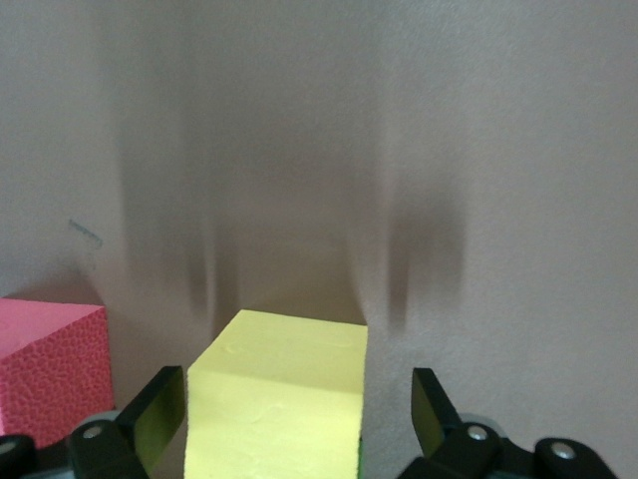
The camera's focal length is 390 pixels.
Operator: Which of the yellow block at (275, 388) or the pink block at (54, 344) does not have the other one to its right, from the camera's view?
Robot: the yellow block
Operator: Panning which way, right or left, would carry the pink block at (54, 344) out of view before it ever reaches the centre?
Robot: right
